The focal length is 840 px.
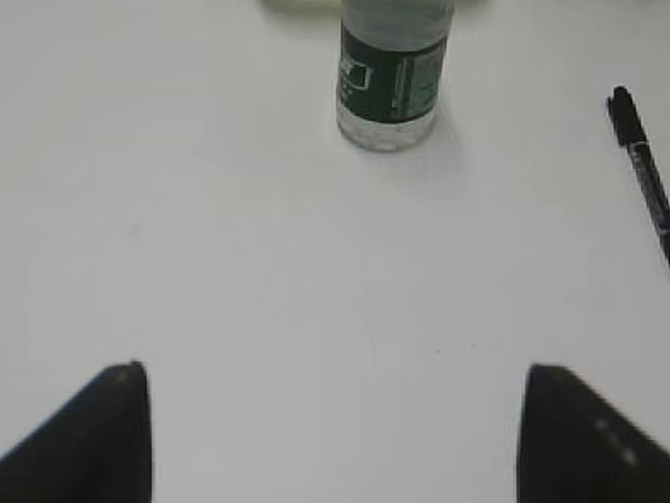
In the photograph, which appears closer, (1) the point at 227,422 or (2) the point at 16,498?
(2) the point at 16,498

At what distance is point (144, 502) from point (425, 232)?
34.7cm

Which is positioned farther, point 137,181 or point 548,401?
point 137,181

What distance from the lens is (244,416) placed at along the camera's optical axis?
384 millimetres

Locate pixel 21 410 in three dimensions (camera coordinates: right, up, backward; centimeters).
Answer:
(-14.1, -7.1, -38.1)

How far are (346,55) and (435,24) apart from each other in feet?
0.169

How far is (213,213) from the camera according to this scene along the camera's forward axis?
0.455 metres

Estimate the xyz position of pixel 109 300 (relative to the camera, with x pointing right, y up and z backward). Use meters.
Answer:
(-0.112, -0.025, -0.418)

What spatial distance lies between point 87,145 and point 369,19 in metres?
0.182

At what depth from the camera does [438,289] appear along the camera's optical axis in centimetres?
43.2

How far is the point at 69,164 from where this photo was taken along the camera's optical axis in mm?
472

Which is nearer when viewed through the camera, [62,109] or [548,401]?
[548,401]

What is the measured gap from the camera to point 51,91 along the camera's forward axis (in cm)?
50.8

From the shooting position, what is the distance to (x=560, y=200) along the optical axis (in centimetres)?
47.2

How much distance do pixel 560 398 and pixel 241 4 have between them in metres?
0.508

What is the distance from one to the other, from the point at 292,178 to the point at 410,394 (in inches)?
5.74

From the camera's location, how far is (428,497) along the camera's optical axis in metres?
0.366

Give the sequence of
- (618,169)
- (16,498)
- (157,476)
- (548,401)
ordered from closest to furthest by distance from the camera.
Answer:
(16,498), (548,401), (157,476), (618,169)

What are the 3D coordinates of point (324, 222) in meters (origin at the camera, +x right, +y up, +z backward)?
(-0.006, 0.016, -0.455)

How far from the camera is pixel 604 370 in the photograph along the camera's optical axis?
1.338 ft

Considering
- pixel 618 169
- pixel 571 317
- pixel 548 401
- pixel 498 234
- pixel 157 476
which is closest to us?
pixel 548 401

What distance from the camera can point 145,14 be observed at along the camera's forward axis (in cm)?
55.8

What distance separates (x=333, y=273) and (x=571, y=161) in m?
0.164
